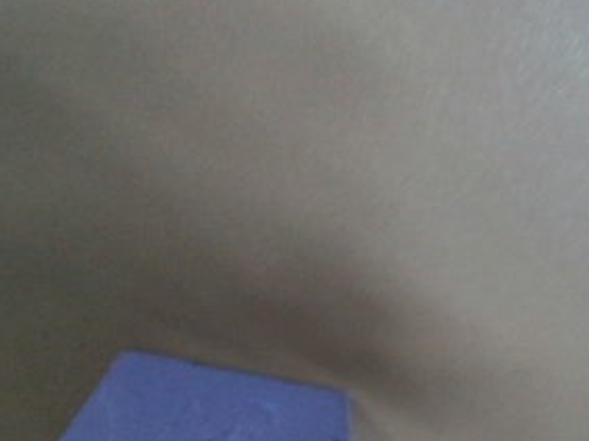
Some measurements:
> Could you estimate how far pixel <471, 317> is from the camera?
0.204 m
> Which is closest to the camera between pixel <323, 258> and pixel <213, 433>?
pixel <213, 433>
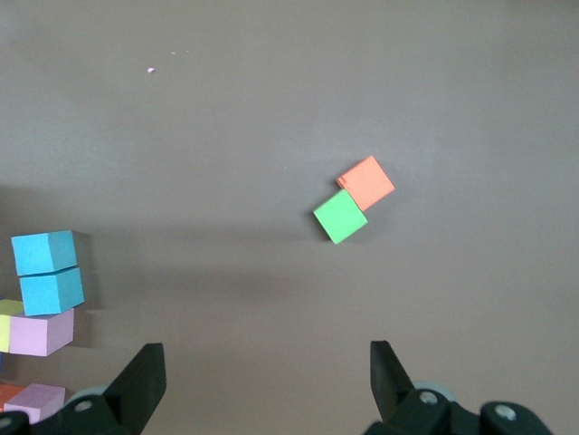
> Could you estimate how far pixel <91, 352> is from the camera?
0.612 m
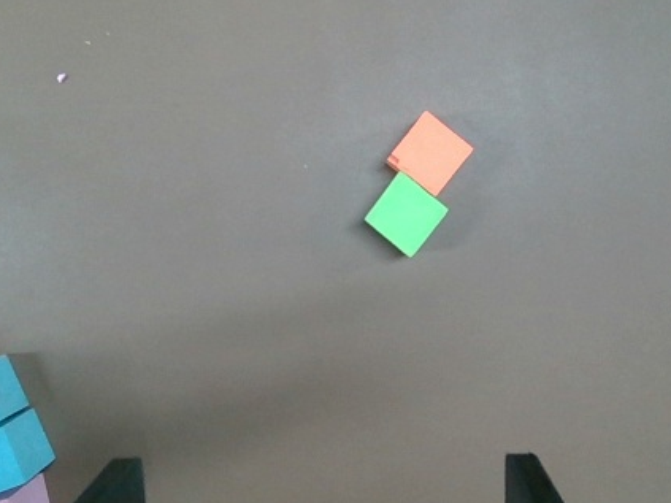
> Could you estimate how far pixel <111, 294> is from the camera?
0.668 m
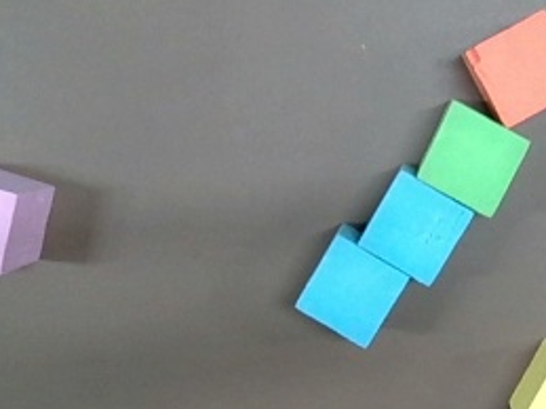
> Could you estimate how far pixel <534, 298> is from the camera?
0.601 m
